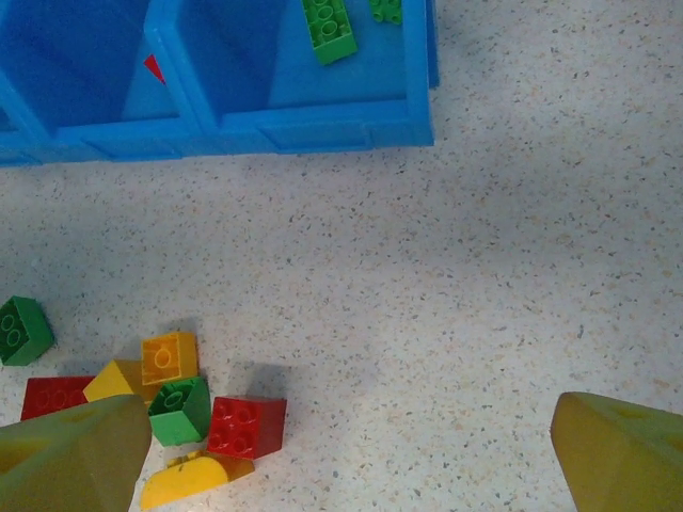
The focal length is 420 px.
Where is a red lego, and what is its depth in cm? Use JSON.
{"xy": [248, 424], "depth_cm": 24.1}
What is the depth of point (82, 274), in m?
0.356
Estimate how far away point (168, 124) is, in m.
0.291
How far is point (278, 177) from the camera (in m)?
0.323
